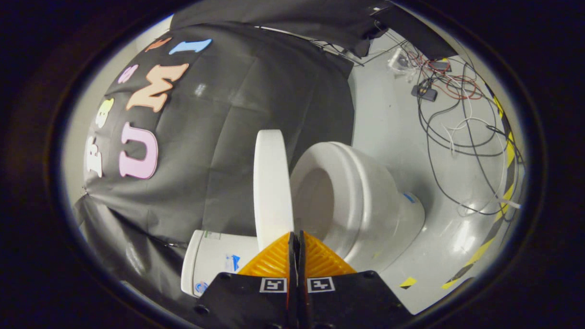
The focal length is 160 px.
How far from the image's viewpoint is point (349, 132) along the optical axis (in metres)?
0.799

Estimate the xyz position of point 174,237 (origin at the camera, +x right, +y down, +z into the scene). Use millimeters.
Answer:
(-647, 432, 577)

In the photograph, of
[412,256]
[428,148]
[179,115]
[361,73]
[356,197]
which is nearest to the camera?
[356,197]

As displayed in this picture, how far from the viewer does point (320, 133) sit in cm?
75.4

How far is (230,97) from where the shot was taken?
0.625 metres

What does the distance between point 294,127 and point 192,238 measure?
67.7 cm

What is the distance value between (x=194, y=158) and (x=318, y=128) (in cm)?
60.5

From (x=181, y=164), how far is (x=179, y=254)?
20.04 inches

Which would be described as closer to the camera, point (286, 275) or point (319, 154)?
point (286, 275)

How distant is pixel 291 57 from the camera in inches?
26.55

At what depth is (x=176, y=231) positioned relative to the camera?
590 mm

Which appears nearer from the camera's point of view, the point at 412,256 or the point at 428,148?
the point at 412,256

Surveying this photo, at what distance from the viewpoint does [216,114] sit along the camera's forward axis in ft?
2.032

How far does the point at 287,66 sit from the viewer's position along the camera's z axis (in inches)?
26.49

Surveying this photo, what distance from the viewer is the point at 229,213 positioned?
0.676m

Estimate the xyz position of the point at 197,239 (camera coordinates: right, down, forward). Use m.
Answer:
(-0.328, 0.285, 0.404)

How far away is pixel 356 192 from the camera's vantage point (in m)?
0.195

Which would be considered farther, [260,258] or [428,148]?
[428,148]

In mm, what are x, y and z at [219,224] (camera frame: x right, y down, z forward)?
(-363, 331, 664)

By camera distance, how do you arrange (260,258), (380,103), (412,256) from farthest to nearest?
(380,103) → (412,256) → (260,258)

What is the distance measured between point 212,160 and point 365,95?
905 mm

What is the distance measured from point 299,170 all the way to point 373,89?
0.743m

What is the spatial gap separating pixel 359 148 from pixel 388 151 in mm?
197
